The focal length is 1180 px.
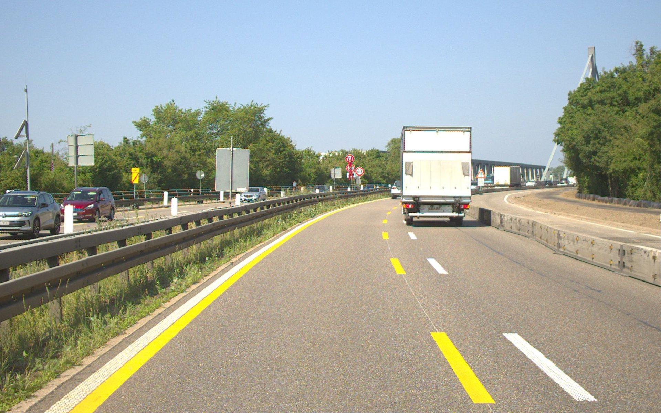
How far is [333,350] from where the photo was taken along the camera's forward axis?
1070 cm

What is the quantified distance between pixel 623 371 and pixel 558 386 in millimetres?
959

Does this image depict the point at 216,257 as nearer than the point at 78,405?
No

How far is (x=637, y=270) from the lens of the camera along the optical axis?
19.3 m

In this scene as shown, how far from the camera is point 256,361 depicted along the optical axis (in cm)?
1006

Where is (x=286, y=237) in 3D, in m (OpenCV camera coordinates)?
(-1.08, 0.91, 30.77)

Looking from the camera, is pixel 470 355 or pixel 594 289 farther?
pixel 594 289

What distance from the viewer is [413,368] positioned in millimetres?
9704

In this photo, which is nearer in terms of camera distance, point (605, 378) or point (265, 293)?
point (605, 378)

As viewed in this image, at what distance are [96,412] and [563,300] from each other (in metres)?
8.47

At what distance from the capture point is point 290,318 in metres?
13.2

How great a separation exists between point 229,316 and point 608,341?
4.25 m

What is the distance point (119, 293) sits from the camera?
593 inches

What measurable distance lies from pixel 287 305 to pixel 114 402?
6487 millimetres

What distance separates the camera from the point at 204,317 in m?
13.1

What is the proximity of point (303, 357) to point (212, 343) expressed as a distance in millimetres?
1168

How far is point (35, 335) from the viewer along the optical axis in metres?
10.1

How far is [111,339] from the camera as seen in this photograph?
434 inches

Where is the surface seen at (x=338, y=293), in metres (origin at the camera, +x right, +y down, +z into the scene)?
(0.14, 1.24, 16.15)

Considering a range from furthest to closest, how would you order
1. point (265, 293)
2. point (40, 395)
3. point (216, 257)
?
1. point (216, 257)
2. point (265, 293)
3. point (40, 395)

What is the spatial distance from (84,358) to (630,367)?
15.1ft

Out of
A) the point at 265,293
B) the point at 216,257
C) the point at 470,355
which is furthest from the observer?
the point at 216,257

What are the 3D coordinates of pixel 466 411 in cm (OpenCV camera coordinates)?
(92, 139, 789)
